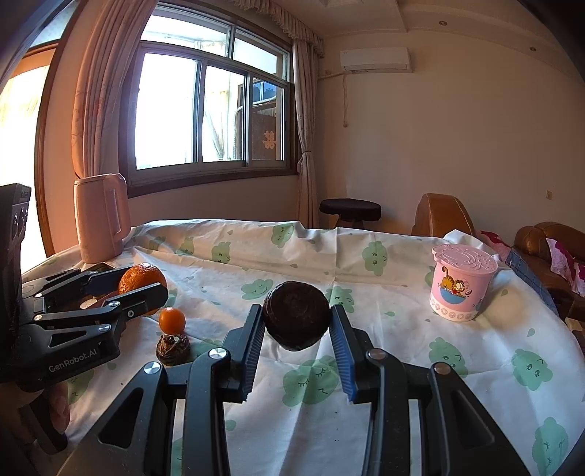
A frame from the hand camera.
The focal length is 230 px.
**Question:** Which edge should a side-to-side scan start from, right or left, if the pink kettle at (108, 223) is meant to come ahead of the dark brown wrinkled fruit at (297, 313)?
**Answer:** Left

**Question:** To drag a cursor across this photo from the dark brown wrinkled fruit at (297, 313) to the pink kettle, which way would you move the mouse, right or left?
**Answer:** Left

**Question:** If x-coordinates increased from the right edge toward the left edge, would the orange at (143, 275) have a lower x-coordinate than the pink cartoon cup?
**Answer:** No

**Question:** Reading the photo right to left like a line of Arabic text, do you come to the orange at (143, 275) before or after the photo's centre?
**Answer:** After

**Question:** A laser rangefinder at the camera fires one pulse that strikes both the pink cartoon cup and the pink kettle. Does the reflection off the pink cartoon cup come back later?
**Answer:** No

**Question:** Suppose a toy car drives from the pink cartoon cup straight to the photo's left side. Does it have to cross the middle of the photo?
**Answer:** Yes

